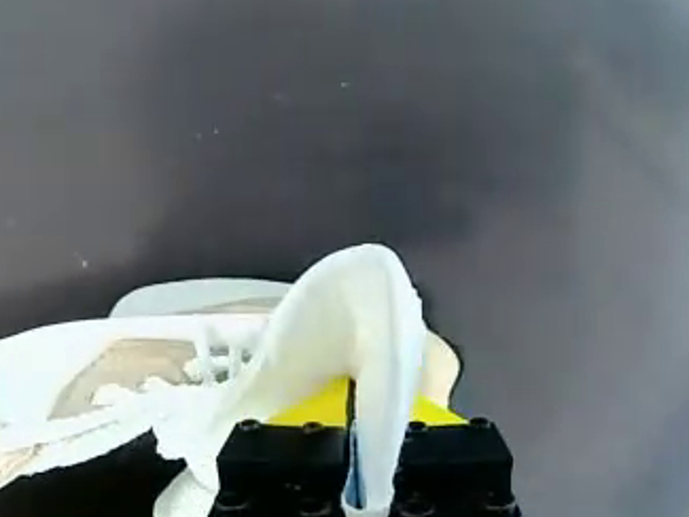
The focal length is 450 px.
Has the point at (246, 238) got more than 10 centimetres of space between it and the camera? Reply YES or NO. YES
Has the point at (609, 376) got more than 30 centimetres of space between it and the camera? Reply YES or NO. NO
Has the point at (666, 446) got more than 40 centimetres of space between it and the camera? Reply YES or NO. NO
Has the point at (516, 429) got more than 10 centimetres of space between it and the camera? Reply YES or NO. YES
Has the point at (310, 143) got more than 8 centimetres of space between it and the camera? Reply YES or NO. YES
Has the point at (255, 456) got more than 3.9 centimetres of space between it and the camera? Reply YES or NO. YES
